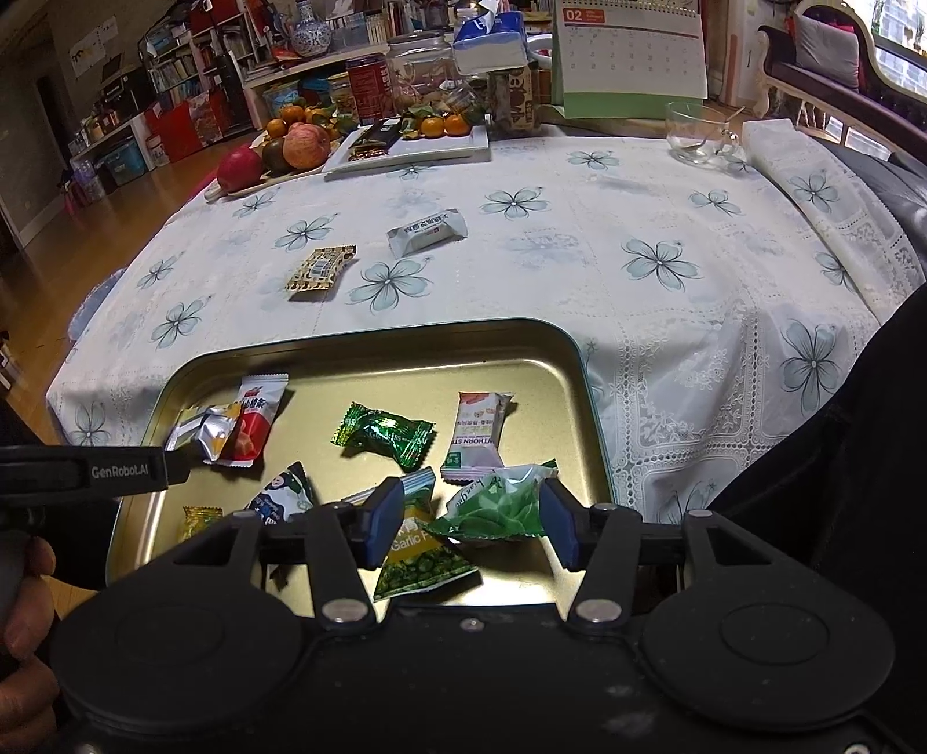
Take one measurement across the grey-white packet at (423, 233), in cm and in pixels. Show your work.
True size ≈ 7.9 cm
Edge pixels: (389, 245), (464, 221)
Size in the image = √((464 - 389)² + (245 - 221)²) = 79 px
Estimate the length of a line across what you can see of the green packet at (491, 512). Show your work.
True size ≈ 3.4 cm
Edge pixels: (490, 472), (493, 540)
Size in the image = √((493 - 490)² + (540 - 472)²) = 68 px
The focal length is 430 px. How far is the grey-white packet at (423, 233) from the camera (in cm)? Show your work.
Distance = focal length · true size / size in the image = 430 · 7.9 / 79 = 43.0 cm
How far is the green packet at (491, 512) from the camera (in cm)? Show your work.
Distance = focal length · true size / size in the image = 430 · 3.4 / 68 = 21.5 cm
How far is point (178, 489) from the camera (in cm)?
25.4
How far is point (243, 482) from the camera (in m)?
0.257
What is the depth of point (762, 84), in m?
1.600
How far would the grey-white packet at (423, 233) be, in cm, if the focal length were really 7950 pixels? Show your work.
Distance = focal length · true size / size in the image = 7950 · 7.9 / 79 = 795.0 cm
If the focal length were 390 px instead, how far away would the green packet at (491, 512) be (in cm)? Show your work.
Distance = focal length · true size / size in the image = 390 · 3.4 / 68 = 19.5 cm
